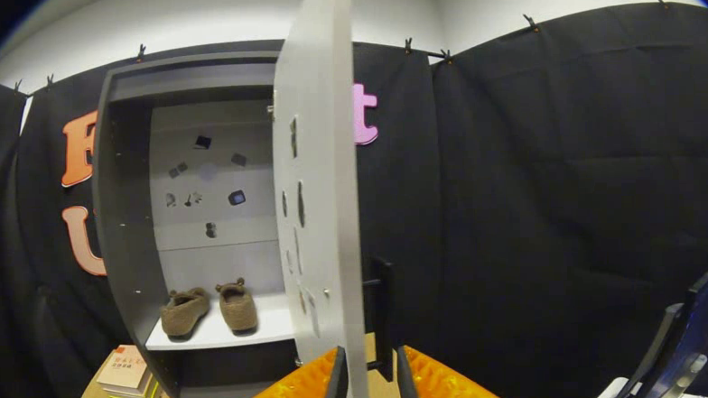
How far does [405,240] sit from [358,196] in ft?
0.916

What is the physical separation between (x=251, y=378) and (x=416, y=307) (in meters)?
0.808

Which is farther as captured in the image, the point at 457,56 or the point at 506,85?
the point at 457,56

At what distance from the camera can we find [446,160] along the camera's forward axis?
1206mm

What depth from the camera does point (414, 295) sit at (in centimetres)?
116.4

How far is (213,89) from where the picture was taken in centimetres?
50.5

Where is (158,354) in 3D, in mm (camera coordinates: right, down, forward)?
(-436, 369, 453)

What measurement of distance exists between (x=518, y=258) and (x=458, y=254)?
0.942ft

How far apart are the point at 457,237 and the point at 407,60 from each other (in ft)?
3.024

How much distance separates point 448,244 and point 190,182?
3.291 feet

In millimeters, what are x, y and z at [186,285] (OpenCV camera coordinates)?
(-465, 258, 688)

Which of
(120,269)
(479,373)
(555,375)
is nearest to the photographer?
(120,269)

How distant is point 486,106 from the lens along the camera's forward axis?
1021 mm

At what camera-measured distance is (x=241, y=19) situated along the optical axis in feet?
3.677

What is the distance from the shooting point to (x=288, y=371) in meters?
0.589

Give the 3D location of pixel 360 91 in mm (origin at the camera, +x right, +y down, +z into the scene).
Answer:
(22, -488, 1099)

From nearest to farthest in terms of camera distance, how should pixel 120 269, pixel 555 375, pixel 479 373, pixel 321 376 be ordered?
pixel 321 376 < pixel 120 269 < pixel 555 375 < pixel 479 373

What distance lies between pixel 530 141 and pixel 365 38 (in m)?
1.118

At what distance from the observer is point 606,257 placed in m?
0.616

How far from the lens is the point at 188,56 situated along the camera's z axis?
0.437 metres

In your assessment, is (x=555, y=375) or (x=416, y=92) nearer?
(x=555, y=375)

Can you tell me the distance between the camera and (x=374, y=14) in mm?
1465

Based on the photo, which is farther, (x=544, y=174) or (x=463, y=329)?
(x=463, y=329)
